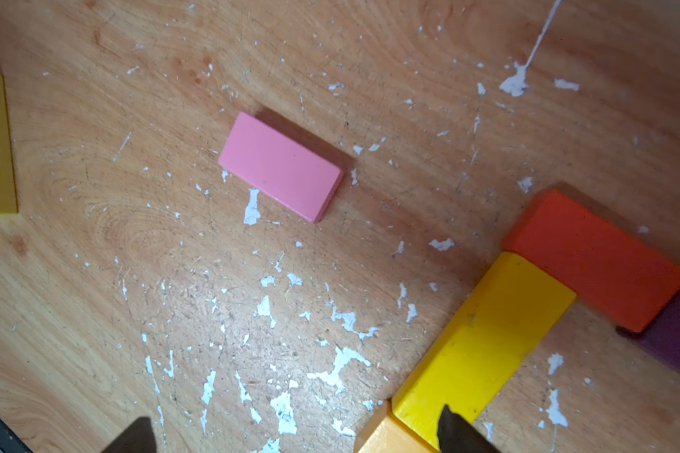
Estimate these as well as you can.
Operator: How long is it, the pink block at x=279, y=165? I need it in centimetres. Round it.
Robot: about 6 centimeters
